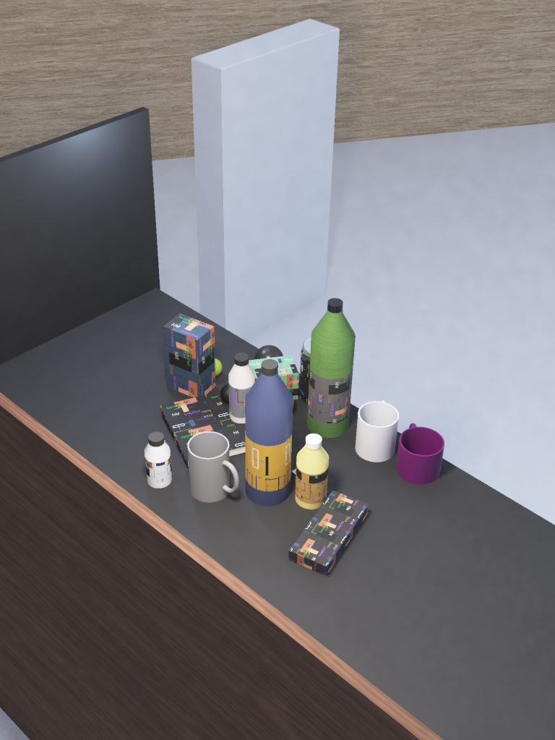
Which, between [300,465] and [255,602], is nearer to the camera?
[255,602]

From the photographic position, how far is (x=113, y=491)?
1547 mm

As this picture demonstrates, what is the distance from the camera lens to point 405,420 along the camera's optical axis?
3535 mm

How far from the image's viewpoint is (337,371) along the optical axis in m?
2.01

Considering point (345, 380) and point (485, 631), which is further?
point (345, 380)

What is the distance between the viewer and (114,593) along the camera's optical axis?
170.9cm

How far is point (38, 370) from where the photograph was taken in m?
2.28

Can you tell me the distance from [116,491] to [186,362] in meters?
0.65

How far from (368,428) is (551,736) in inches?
26.75

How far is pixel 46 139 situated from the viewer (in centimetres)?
493.3

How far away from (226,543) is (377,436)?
377mm

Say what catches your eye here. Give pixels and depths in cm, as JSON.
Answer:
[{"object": "mug", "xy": [210, 470], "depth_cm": 190.7}, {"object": "box", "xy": [328, 532], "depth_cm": 186.2}]

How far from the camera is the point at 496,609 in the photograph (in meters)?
1.76

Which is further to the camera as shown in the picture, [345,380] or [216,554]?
[345,380]

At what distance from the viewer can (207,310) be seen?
3.81 m

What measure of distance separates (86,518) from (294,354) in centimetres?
223.5

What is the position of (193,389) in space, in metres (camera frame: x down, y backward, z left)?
(0.042, -2.196, 0.183)

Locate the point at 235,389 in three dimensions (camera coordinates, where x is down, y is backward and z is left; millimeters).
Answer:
(40, -2093, 88)
